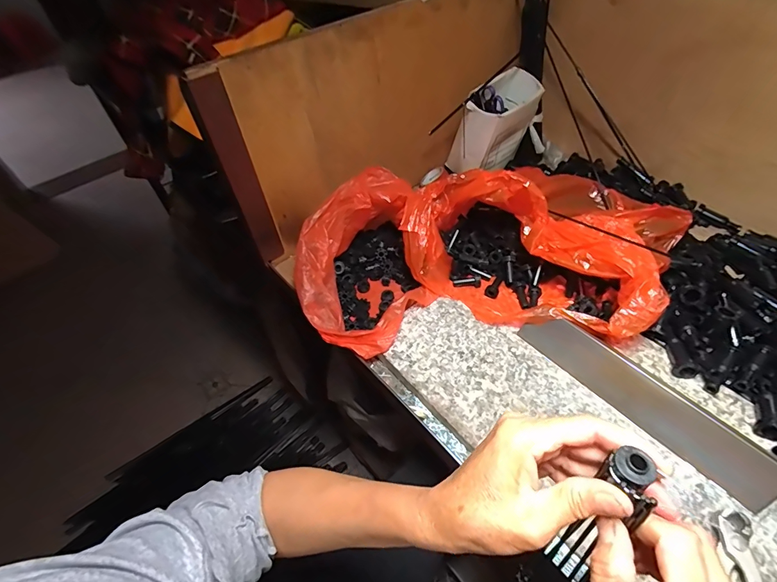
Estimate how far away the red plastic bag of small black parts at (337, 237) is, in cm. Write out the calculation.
Edge pixels: (369, 168), (368, 359)
True size ~ 26.8 cm
Size in pixels = sqrt((369 - 368)**2 + (359 - 168)**2) = 191 px
Focal length ~ 400 px
Depth = focal length * true size / size in pixels = 400 * 26.8 / 191 = 56.1 cm
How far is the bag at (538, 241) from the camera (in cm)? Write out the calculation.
Edge pixels: (403, 213), (668, 265)
True size ~ 37.2 cm
Size in pixels = sqrt((668 - 403)**2 + (265 - 213)**2) = 270 px
Depth = focal length * true size / size in pixels = 400 * 37.2 / 270 = 55.1 cm
